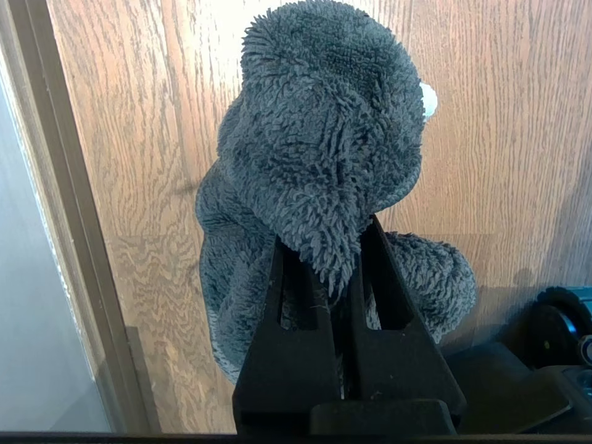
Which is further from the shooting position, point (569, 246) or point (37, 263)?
point (569, 246)

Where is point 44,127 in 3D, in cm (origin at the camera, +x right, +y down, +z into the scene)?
(-25.5, -9.6, 40.5)

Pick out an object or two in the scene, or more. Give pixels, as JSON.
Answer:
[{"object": "cloth", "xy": [322, 142]}]

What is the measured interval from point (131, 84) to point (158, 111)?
39 millimetres

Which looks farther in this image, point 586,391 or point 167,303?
point 167,303

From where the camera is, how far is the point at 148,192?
493 millimetres

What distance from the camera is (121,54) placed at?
1.409 ft

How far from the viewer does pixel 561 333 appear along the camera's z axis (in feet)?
1.523

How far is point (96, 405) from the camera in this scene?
20.42 inches

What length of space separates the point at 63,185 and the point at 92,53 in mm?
144

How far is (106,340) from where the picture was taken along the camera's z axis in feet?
1.731

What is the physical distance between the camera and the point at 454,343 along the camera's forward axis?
1.919 ft

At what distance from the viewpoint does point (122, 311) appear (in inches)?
22.21

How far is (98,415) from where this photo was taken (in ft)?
1.713

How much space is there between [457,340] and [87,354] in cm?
50.4

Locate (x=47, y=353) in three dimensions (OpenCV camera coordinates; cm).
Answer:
(-27.1, 14.2, 43.0)

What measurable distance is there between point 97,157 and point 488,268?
1.680 ft

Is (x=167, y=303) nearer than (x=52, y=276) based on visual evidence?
No
